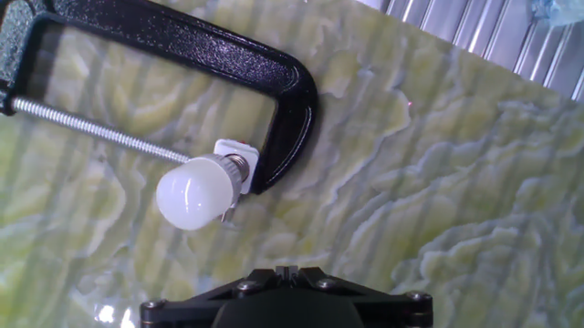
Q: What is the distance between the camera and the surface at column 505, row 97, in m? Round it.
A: I'd estimate 0.45 metres.
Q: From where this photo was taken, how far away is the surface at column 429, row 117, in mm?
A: 435 millimetres from the camera.
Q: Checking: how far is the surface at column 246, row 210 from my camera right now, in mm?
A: It's about 417 millimetres away.
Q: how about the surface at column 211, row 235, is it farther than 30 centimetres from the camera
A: yes
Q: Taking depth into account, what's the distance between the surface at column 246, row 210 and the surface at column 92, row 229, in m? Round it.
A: Somewhere around 0.15 metres.
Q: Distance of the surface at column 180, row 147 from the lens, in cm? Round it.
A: Close to 40 centimetres.
